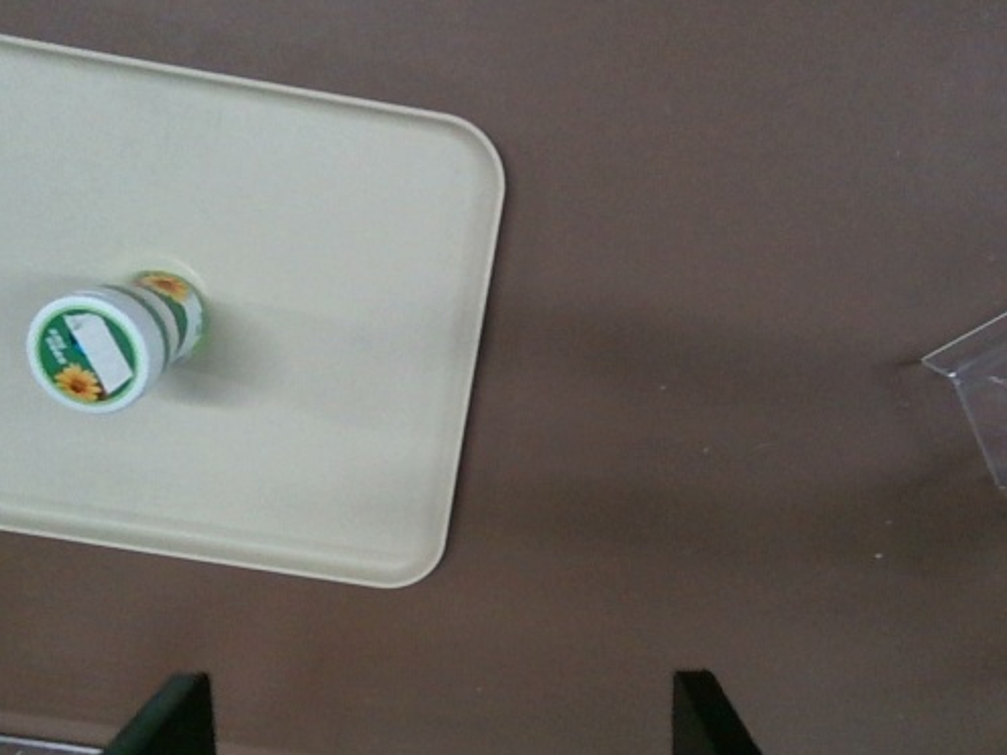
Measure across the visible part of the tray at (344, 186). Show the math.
True size ≈ 27.3 cm
Opposite edges: (103, 544), (174, 69)
Apparent size = sqrt((174 - 103)^2 + (544 - 69)^2) = 480 px
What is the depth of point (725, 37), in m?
0.383
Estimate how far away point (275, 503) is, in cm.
46.0
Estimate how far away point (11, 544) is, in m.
0.469
